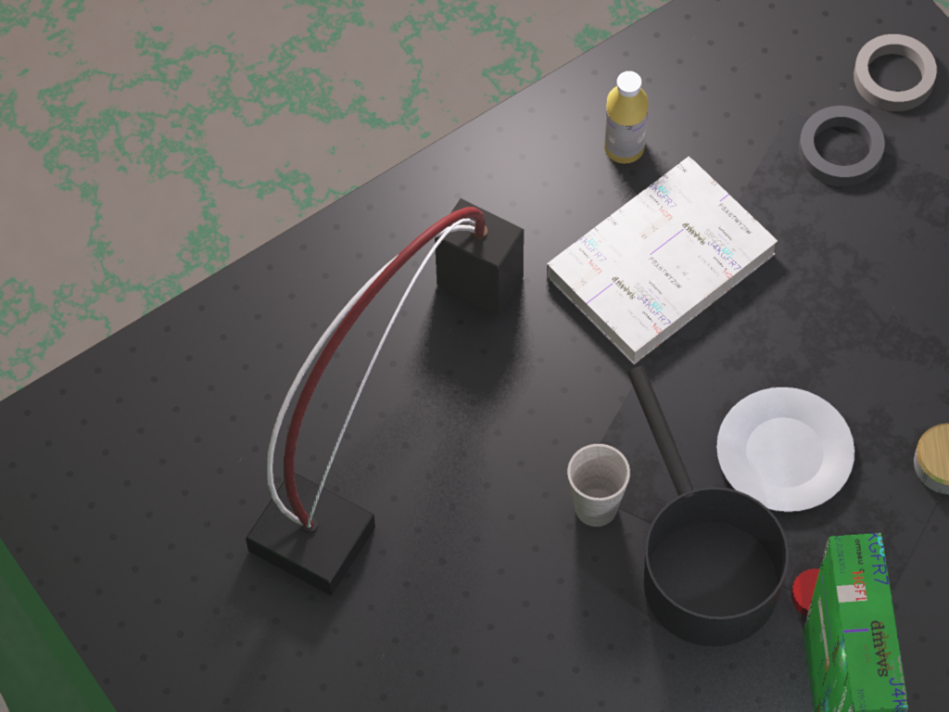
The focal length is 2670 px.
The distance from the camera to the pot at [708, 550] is 10.7 feet.
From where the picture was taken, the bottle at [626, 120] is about 11.3 feet away.
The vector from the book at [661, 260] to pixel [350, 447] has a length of 1.5 feet.
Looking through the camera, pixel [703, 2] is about 12.0 feet away.
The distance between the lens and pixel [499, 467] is 10.9 feet.
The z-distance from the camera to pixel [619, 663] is 10.5 feet.
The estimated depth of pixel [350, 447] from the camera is 11.0 feet.
